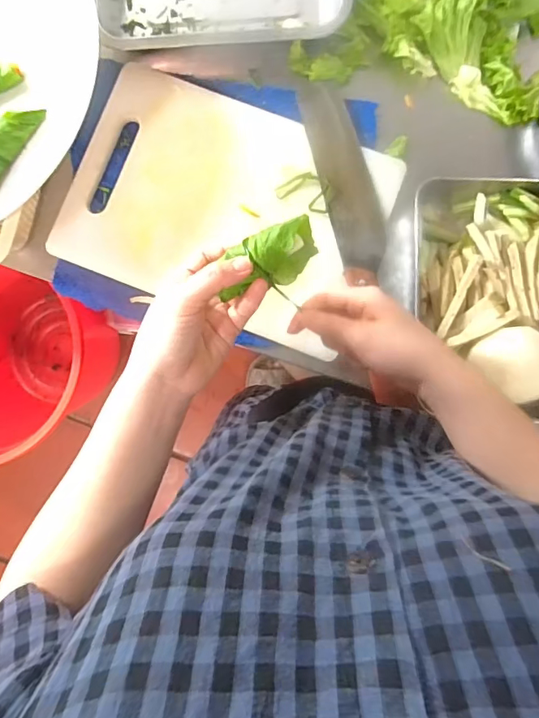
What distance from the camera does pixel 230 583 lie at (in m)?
0.214

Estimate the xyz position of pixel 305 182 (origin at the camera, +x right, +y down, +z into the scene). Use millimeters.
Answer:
(36, -177, 467)

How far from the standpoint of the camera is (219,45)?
0.482 meters

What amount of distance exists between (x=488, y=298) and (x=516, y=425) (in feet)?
0.486

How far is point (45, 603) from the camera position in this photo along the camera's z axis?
12.18 inches

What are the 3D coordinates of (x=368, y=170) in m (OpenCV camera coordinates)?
(0.098, -0.189, 0.468)

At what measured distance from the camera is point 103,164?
0.475m

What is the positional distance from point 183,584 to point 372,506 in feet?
0.334

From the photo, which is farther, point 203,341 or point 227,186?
point 227,186

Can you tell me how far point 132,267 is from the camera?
1.512ft

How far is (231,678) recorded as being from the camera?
0.189 m

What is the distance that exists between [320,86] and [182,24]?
0.168m

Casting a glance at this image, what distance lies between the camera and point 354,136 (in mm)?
467

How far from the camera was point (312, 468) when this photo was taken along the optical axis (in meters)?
0.306

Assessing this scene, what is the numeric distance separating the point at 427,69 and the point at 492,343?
0.284m

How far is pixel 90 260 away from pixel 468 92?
0.422 meters

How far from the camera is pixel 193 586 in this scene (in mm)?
211

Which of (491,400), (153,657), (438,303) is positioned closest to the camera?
(153,657)

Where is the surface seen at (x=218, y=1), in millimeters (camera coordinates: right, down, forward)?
(-55, -385, 481)

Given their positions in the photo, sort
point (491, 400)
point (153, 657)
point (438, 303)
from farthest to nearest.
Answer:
point (438, 303) → point (491, 400) → point (153, 657)

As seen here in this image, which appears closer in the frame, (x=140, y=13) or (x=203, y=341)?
(x=203, y=341)

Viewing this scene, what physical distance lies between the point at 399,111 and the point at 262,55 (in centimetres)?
15.6
